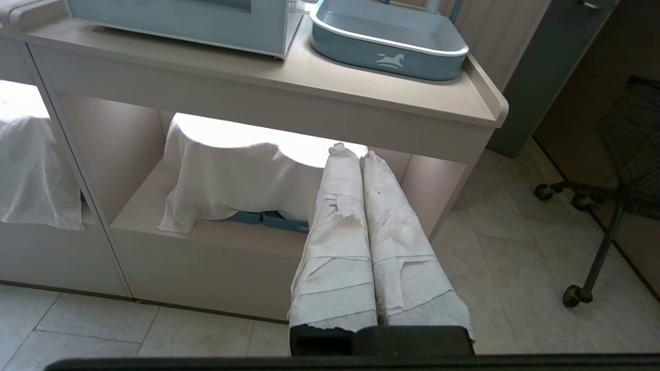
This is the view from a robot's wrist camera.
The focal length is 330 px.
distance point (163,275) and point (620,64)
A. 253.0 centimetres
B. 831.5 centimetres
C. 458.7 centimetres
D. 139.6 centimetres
A. 253.0 centimetres
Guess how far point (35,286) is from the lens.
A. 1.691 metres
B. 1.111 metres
B. 1.111 metres
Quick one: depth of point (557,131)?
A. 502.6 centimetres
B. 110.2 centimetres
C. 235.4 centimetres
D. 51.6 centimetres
C. 235.4 centimetres
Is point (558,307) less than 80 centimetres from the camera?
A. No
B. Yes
A. No
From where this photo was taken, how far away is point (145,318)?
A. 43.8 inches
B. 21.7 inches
A. 43.8 inches
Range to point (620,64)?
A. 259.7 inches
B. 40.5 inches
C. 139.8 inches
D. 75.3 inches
D. 75.3 inches
